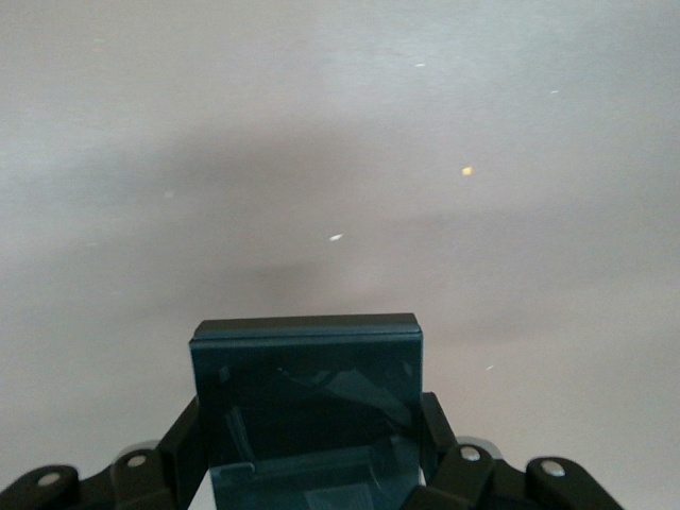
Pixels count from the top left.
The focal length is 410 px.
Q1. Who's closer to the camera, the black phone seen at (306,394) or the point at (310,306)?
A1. The black phone seen at (306,394).

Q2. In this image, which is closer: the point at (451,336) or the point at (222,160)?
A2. The point at (222,160).

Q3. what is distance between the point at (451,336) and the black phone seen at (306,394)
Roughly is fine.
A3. 157 mm.

